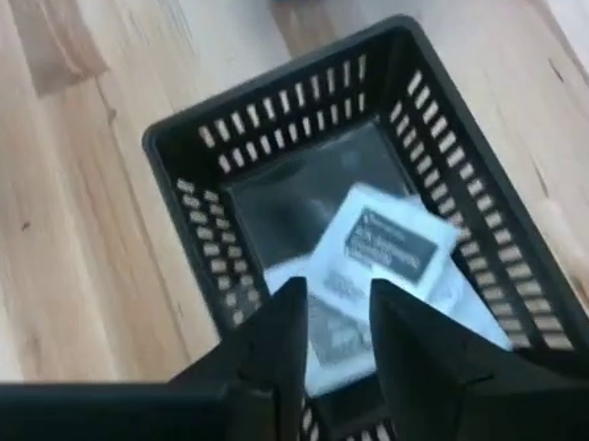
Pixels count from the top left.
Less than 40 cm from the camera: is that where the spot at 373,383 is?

Yes

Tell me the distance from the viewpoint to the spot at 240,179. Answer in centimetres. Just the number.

20.5

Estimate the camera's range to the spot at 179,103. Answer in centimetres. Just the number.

21.8

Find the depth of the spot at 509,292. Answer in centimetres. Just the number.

17.2

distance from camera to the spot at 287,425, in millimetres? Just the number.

69

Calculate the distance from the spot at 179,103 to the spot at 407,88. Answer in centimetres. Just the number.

11.4

